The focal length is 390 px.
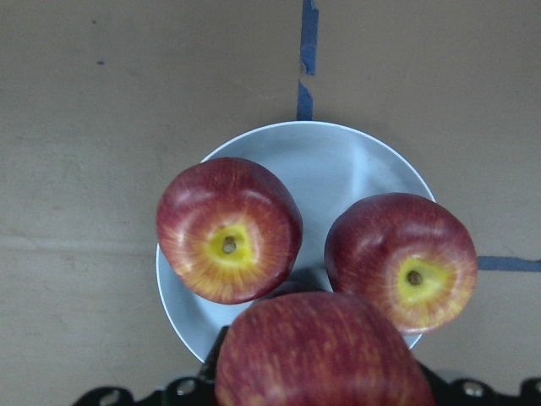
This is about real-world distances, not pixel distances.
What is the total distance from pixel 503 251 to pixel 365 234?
5.19 inches

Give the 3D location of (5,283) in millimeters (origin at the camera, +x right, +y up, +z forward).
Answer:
(-182, -55, 266)

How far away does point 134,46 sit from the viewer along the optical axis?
0.240 metres

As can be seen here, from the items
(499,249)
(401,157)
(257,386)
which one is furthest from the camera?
(499,249)

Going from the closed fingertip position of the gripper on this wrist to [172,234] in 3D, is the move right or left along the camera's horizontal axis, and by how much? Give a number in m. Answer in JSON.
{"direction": "left", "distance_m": 0.060}

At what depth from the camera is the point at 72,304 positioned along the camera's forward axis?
10.62 inches

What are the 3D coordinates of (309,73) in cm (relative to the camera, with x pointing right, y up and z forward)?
(2.3, 8.1, 24.4)

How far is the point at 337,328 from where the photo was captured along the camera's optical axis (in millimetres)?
117

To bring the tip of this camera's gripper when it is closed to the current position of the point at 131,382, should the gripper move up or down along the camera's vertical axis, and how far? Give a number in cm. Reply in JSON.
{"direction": "down", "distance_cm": 7.1}

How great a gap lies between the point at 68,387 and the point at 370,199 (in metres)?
0.251

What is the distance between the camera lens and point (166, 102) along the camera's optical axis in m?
0.246

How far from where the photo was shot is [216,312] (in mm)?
263

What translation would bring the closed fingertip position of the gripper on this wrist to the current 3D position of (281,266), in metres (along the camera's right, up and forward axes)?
(-0.007, 0.025, 0.038)

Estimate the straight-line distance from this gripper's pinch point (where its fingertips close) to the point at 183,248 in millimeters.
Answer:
71

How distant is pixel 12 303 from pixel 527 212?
0.357 metres

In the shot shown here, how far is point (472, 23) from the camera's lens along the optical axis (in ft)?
0.793

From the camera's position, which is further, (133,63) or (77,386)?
(77,386)

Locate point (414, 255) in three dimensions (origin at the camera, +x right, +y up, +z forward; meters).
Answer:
(0.071, -0.026, 0.196)

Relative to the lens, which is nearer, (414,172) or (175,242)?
(175,242)

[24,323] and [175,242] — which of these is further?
[24,323]

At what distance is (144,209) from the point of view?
0.258 metres

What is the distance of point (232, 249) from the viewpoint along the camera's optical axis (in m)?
0.190

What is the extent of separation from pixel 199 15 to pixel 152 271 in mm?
166

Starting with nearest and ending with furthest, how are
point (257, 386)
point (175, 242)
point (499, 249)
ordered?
point (257, 386)
point (175, 242)
point (499, 249)

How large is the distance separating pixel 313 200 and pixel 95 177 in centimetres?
14.1

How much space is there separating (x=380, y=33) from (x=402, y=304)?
0.161 m

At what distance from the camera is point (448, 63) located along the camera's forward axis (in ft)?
0.806
